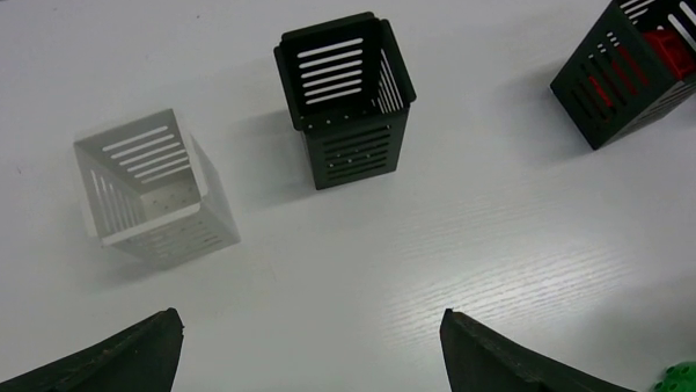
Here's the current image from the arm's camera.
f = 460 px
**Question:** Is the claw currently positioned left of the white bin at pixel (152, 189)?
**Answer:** no

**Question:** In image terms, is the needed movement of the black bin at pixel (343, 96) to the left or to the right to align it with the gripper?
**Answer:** left

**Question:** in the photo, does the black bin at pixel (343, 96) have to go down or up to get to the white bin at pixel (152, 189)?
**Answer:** down

